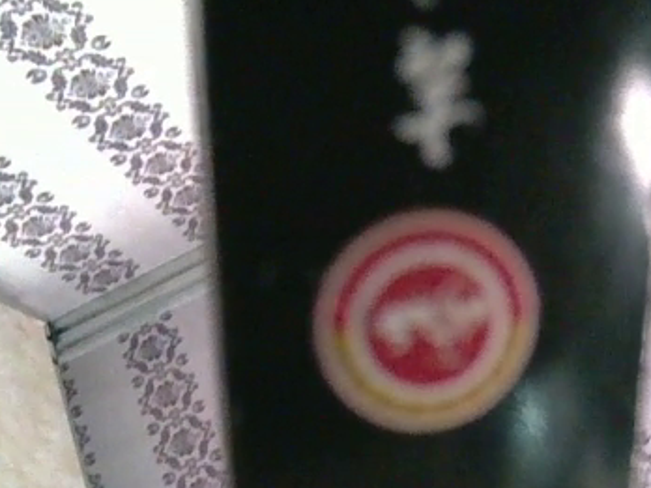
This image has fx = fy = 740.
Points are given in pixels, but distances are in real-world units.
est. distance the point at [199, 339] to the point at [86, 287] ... 0.133 meters
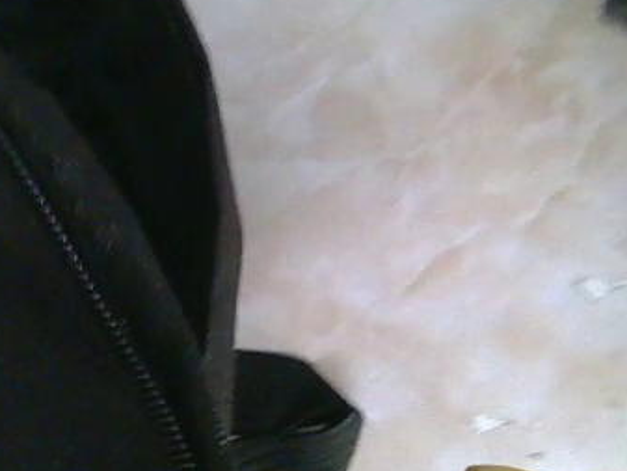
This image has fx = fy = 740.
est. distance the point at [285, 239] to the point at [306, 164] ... 0.023 meters
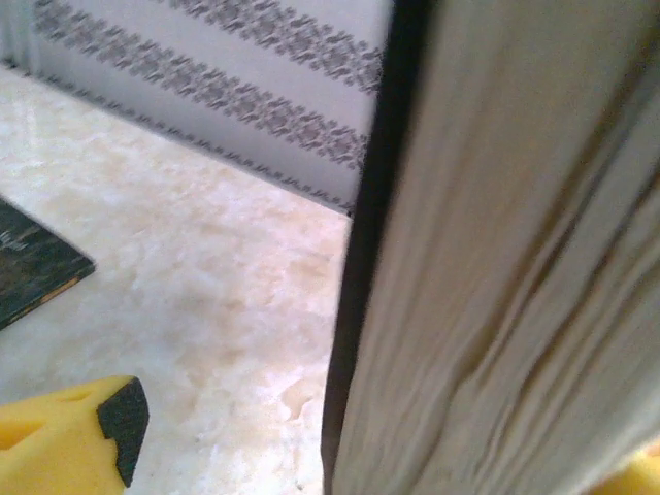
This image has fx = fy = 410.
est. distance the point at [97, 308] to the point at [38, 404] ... 0.370 meters
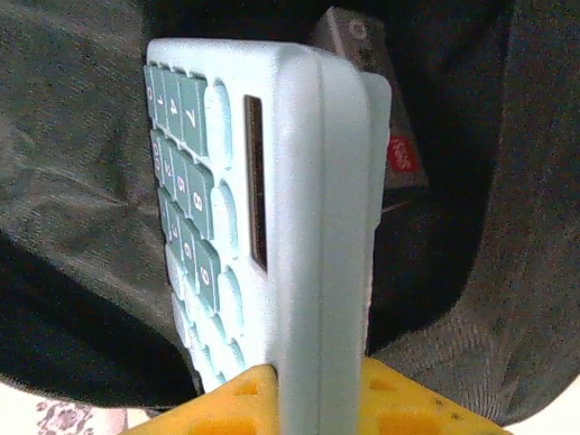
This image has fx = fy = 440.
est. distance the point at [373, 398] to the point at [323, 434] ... 0.017 meters
